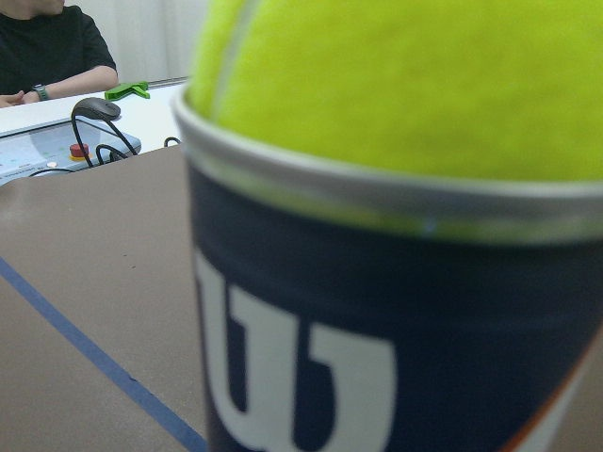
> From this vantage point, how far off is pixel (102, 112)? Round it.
100 cm
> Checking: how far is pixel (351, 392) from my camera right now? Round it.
9 cm
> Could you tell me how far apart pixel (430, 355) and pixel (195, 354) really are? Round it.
23 cm
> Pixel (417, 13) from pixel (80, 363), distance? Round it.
28 cm
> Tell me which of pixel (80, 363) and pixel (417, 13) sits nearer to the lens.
Pixel (417, 13)
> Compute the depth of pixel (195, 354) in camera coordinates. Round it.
30 cm
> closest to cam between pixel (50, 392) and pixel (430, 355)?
Pixel (430, 355)
